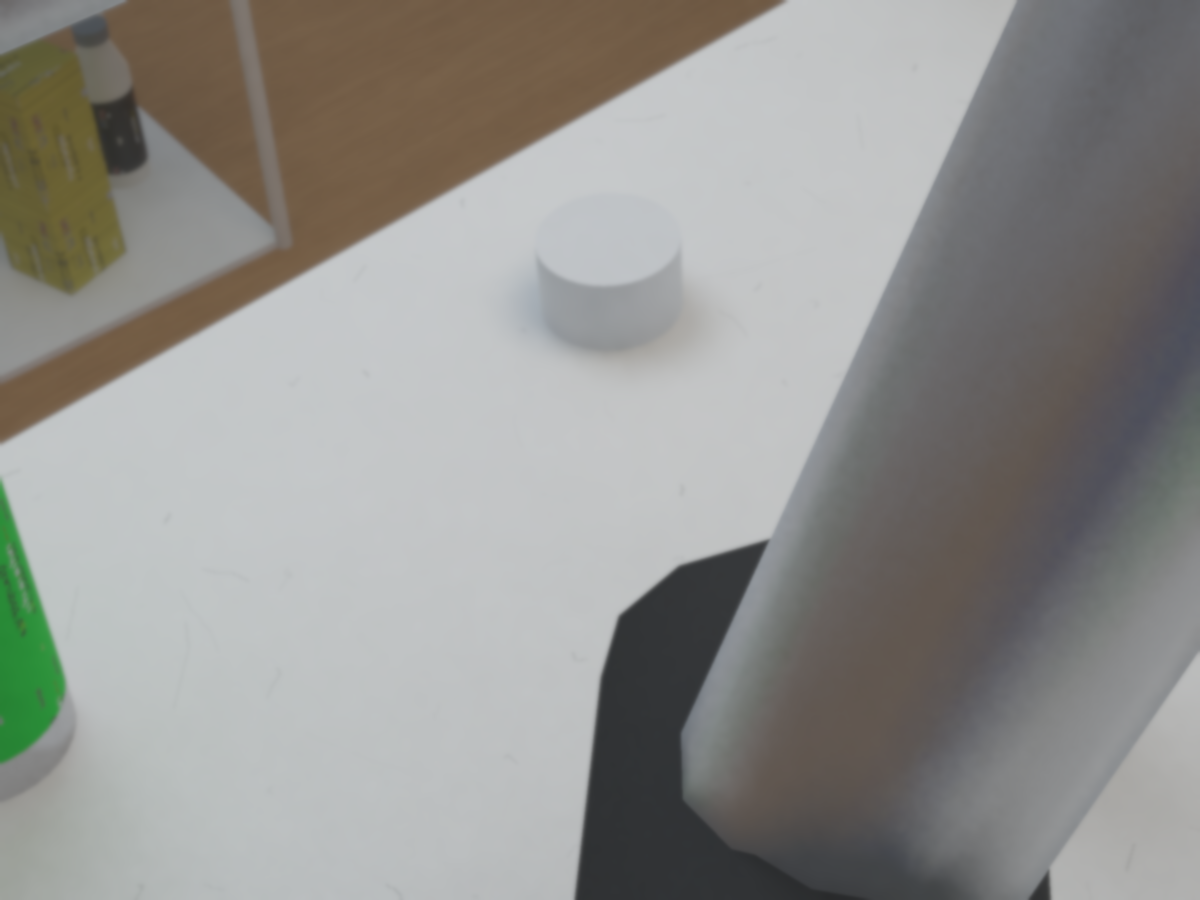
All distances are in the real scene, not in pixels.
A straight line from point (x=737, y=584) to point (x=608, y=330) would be 29 centimeters long.
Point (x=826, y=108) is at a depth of 86 centimeters.
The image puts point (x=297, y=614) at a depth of 69 centimeters.
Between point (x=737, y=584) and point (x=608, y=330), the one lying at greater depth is point (x=608, y=330).
